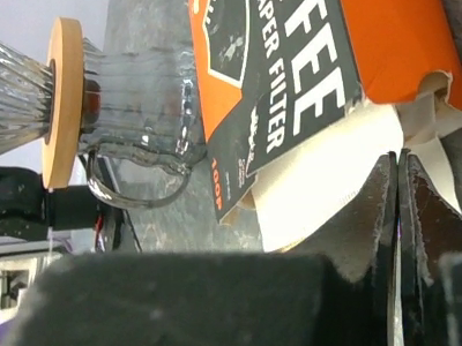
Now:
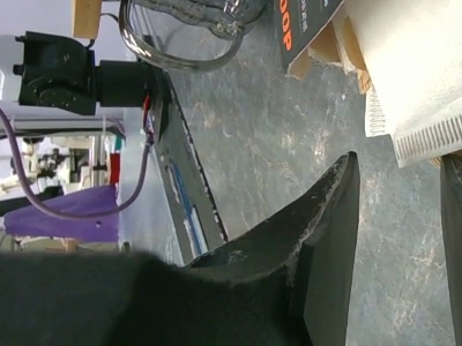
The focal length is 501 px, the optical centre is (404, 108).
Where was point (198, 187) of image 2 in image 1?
hidden
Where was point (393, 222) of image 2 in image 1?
hidden
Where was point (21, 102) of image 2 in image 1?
out of view
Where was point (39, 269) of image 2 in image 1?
on the gripper
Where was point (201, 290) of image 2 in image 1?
on the gripper
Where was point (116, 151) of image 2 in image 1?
hidden
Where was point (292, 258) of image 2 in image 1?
on the gripper
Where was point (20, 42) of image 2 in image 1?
out of view
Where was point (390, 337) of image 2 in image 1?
out of view
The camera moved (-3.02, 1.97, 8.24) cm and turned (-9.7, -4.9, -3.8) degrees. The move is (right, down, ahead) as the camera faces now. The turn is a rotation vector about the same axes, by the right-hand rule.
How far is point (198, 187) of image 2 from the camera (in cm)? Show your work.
Same point in image 1: hidden, so can't triangulate
Depth ≈ 48.3 cm
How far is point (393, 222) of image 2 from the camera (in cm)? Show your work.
Same point in image 1: hidden, so can't triangulate
Depth ≈ 20.7 cm
